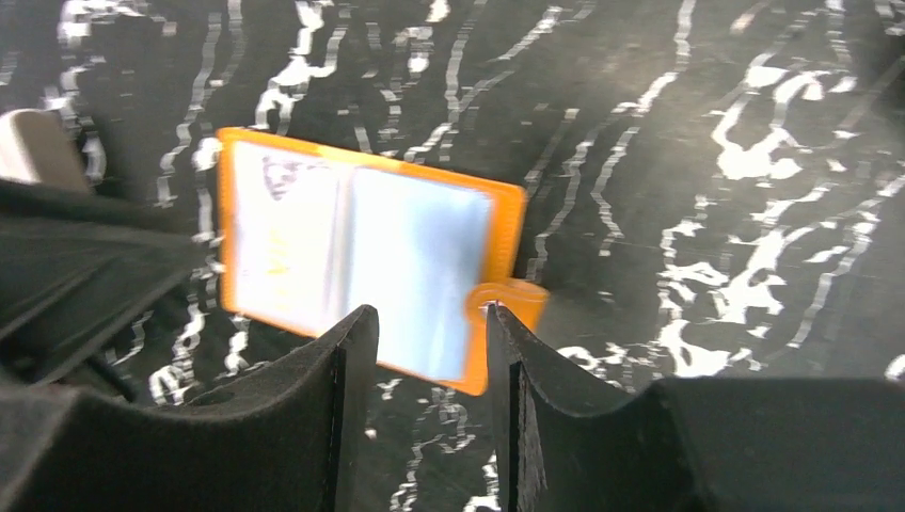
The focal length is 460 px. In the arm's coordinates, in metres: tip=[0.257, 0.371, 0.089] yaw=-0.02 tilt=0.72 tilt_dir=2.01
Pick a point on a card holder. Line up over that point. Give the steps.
Card holder: at (356, 228)
Going straight down, the gripper lands at: (482, 270)
Offset right in the image ≈ -0.061 m
Offset up in the image ≈ 0.015 m
Image right, in the arm's axes = (cos(yaw), sin(yaw)) = (cos(-0.02), sin(-0.02)) = (1.000, -0.020)
Image up, in the arm's axes = (-sin(yaw), cos(yaw)) = (0.020, 1.000)
Move = offset right × image right + offset up × image up = -0.061 × (1.000, -0.020) + 0.015 × (0.020, 1.000) = (-0.061, 0.016) m
New position = tip + move = (0.257, 0.371) + (-0.061, 0.016) = (0.196, 0.387) m
Distance to move = √((-0.061)² + 0.016²) = 0.063 m
Lined up to begin with (within 0.02 m)? 0.063 ≥ 0.02, so no
